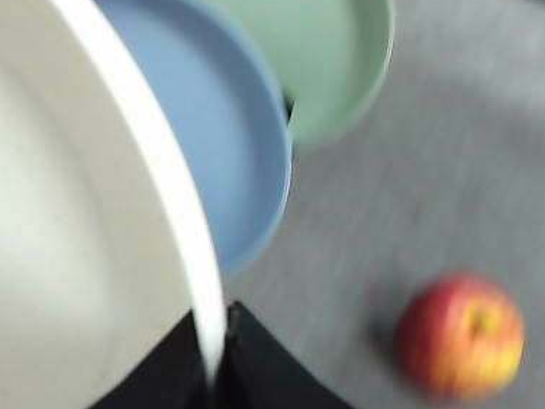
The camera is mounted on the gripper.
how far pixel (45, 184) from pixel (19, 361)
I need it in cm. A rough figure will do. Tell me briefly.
Pixel (19, 361) lies at a distance from pixel (45, 184) of about 5 cm.
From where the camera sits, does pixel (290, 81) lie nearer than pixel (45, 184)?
no
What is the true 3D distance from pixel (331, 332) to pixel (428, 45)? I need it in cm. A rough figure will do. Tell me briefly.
distance from pixel (331, 332) to pixel (428, 45) is roughly 34 cm
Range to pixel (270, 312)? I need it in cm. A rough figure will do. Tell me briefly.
Pixel (270, 312) lies at roughly 46 cm from the camera.
